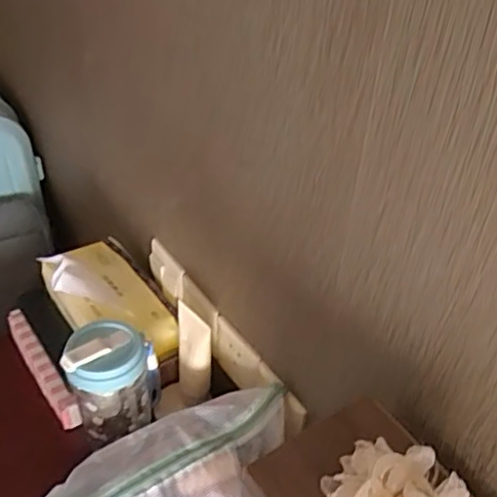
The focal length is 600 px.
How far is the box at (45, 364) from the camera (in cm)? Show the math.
Opposite edges: (8, 313), (77, 427)
Actual span ≈ 17.6 cm
Span in the image = √((77 - 8)² + (427 - 313)²) = 133 px
Depth = focal length × actual span / span in the image = 600 × 17.6 / 133 = 79.4 cm
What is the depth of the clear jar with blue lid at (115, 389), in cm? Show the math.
Opposite edges: (92, 322), (134, 431)
Actual span ≈ 13.3 cm
Span in the image = √((134 - 92)² + (431 - 322)²) = 117 px
Depth = focal length × actual span / span in the image = 600 × 13.3 / 117 = 68.2 cm
